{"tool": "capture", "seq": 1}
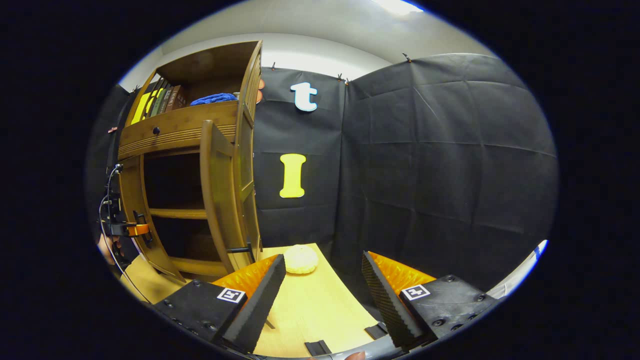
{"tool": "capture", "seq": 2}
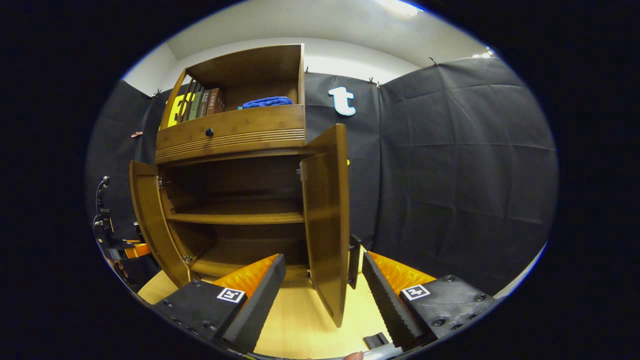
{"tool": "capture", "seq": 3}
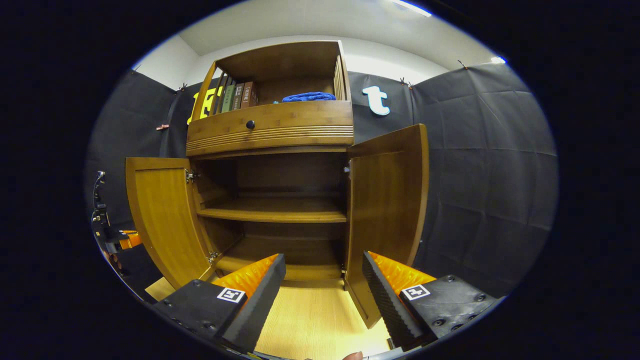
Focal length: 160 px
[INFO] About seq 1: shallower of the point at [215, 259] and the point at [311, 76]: the point at [215, 259]
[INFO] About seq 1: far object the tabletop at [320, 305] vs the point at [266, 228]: the point at [266, 228]
